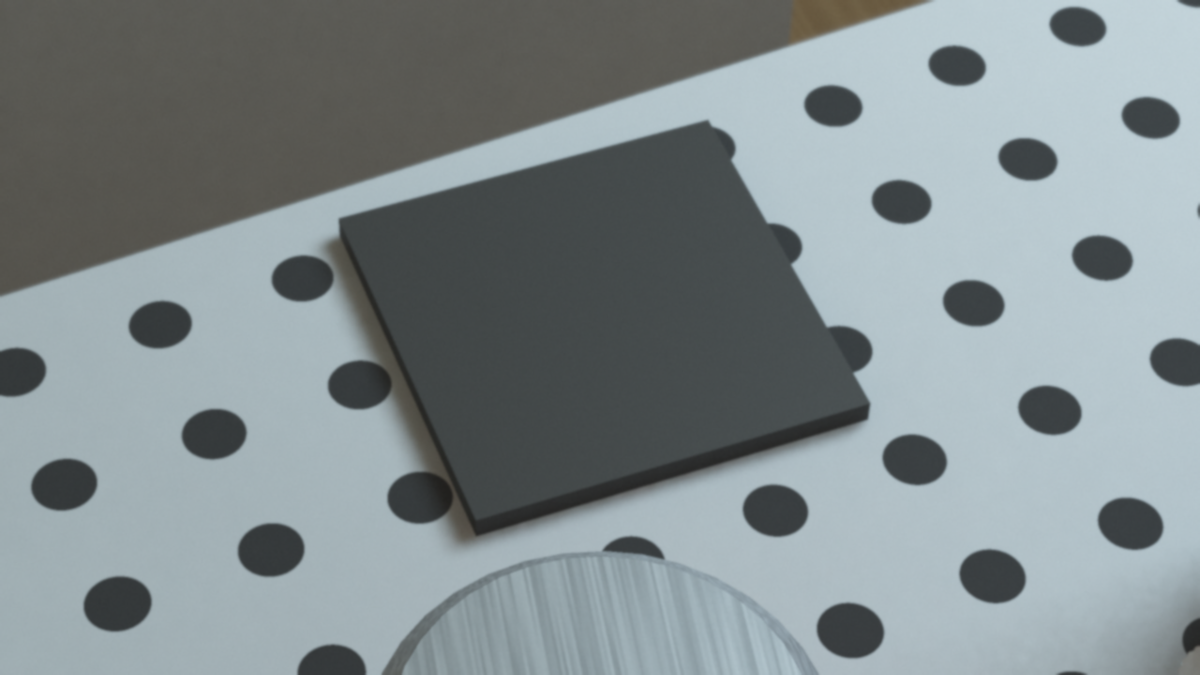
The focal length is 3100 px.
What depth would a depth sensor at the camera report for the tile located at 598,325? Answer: 26.3 inches.
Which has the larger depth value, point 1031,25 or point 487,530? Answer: Point 1031,25.
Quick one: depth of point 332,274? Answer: 26.9 inches.
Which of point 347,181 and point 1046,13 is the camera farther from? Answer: Point 347,181.
